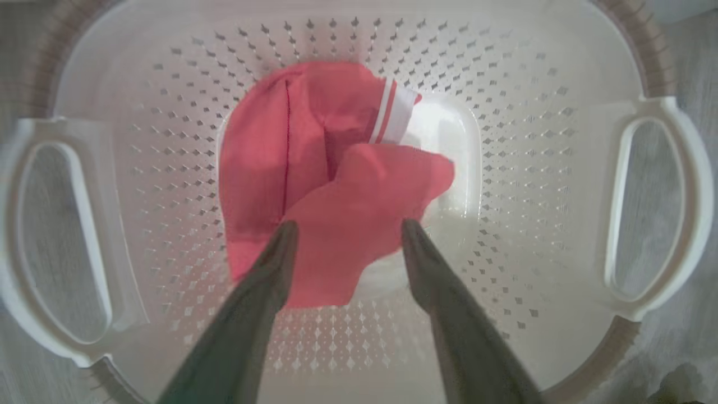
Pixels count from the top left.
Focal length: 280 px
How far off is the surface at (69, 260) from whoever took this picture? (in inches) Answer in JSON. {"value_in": 7.0}
